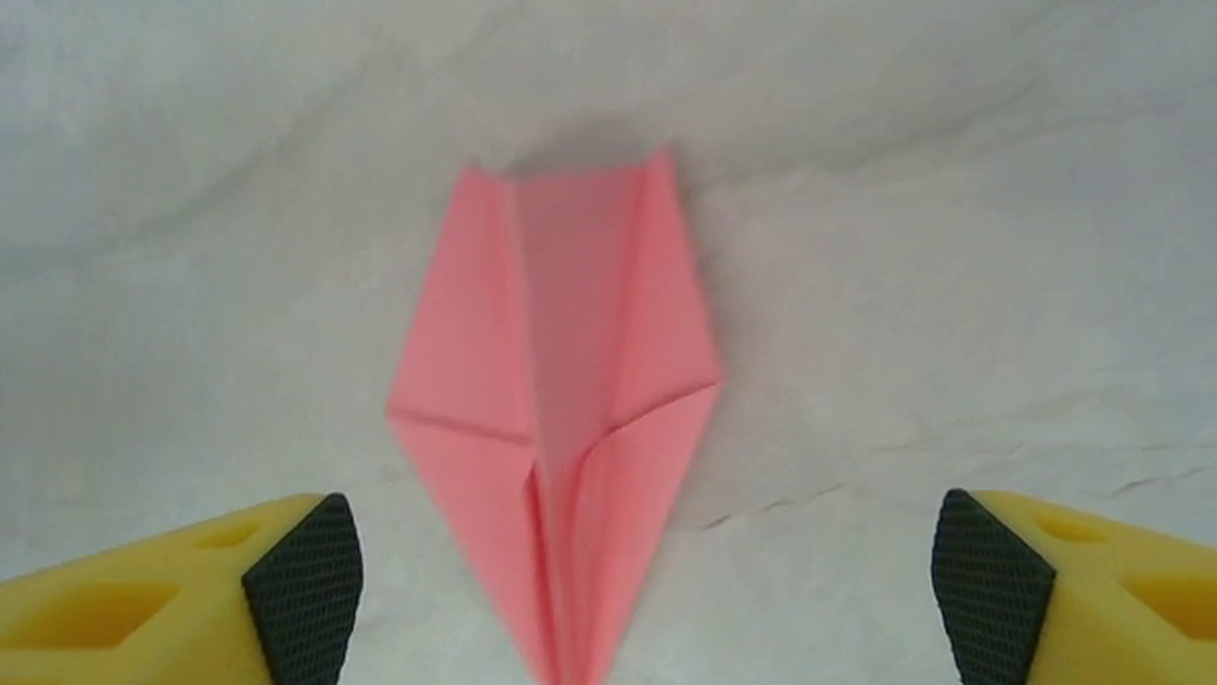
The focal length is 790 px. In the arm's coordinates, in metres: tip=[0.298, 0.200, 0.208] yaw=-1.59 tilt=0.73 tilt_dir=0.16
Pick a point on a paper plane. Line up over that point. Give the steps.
Paper plane: pixel (573, 414)
Spot straight below the gripper: (732, 474)
Gap right in the image ~ -0.059 m
Gap up in the image ~ 0.022 m
Image right, in the arm's axes = (cos(yaw), sin(yaw)) = (cos(-1.59), sin(-1.59)) = (-0.019, -1.000)
Image up, in the arm's axes = (-sin(yaw), cos(yaw)) = (1.000, -0.019)
Move = gap right * image right + gap up * image up = -0.059 * (-0.019, -1.000) + 0.022 * (1.000, -0.019) = (0.023, 0.059) m
Goal = tip + move = (0.298, 0.200) + (0.023, 0.059) = (0.321, 0.259) m
Length of the move = sqrt(0.023**2 + 0.059**2) = 0.063 m
Already lined up (within 0.02 m)? 0.063 >= 0.02, so no
